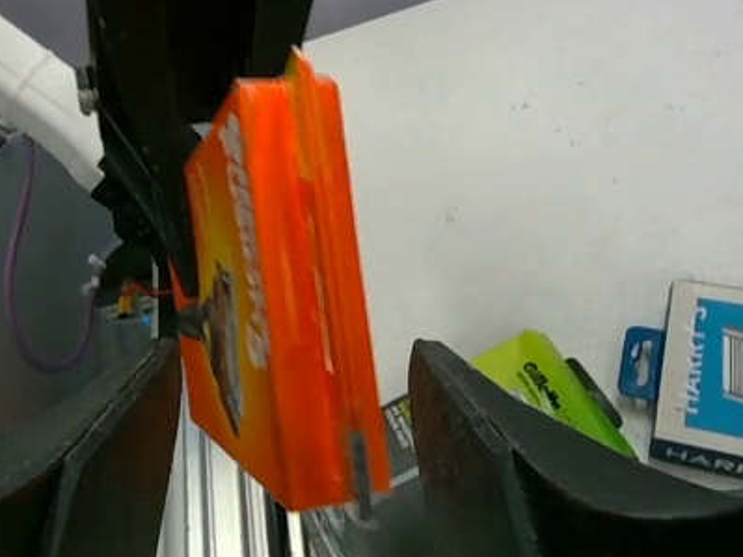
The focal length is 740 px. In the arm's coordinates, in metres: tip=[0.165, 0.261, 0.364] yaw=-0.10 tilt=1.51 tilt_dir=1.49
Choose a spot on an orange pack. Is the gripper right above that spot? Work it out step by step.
Orange pack: at (276, 353)
Where the gripper would land: (309, 383)
Error right in the image ≈ -0.007 m
Error up in the image ≈ 0.007 m
Image right, in the arm's axes = (cos(yaw), sin(yaw)) = (cos(-0.10), sin(-0.10)) = (0.995, -0.100)
Image up, in the arm's axes = (-sin(yaw), cos(yaw)) = (0.100, 0.995)
Move = error right × image right + error up × image up = -0.007 × (0.995, -0.100) + 0.007 × (0.100, 0.995) = (-0.006, 0.008) m
Target = tip + move = (0.165, 0.261) + (-0.006, 0.008) = (0.159, 0.269) m
Length of the move = √((-0.006)² + 0.008²) = 0.010 m
Lined up (within 0.02 m)? 0.010 < 0.02, so yes
